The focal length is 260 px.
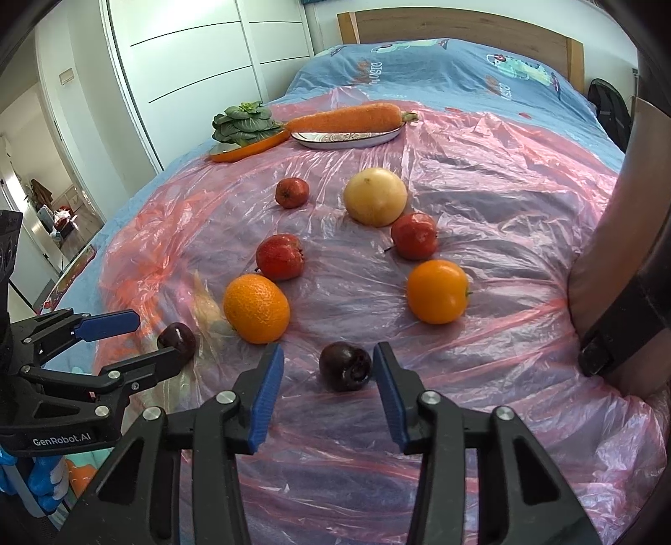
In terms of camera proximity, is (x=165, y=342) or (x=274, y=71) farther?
(x=274, y=71)

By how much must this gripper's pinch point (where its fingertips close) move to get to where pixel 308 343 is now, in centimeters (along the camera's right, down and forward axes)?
(-1.2, 0.0, 2.0)

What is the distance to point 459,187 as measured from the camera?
203 mm

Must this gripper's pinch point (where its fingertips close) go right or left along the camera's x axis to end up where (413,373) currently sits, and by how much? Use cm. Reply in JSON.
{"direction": "right", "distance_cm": 3.1}

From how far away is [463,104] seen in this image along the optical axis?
466 mm

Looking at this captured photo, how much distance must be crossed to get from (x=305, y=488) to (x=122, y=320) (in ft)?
0.58

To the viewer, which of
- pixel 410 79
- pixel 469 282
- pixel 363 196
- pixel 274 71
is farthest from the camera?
pixel 274 71

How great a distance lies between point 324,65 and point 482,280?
48.40 inches

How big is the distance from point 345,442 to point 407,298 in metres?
0.09

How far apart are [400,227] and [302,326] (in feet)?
0.31

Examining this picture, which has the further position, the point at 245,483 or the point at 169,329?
the point at 169,329

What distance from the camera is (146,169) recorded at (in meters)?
0.81

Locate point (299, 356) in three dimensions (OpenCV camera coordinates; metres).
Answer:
(-0.016, 0.043, 0.144)

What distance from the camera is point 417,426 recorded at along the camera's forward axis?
67 millimetres

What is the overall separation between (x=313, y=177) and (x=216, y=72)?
1136 millimetres

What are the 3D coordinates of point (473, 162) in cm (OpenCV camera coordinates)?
(16.0, -13.1, 22.9)

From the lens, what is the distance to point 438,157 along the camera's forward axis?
9.82 inches

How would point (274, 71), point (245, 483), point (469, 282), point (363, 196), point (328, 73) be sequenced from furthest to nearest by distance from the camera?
point (274, 71) → point (328, 73) → point (363, 196) → point (469, 282) → point (245, 483)

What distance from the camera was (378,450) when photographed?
10.0 centimetres

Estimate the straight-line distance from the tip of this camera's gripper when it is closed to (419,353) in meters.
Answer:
0.05

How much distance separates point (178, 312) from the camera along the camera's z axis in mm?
185

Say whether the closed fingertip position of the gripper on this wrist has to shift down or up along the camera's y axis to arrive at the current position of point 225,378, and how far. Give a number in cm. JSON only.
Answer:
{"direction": "down", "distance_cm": 2.2}

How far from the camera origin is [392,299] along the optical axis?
0.16 metres

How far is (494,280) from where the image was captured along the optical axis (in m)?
0.15

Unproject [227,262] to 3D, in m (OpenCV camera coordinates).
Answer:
(-0.085, -0.016, 0.207)

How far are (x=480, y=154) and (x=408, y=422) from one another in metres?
0.31

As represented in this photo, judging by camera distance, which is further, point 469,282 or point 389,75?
point 389,75
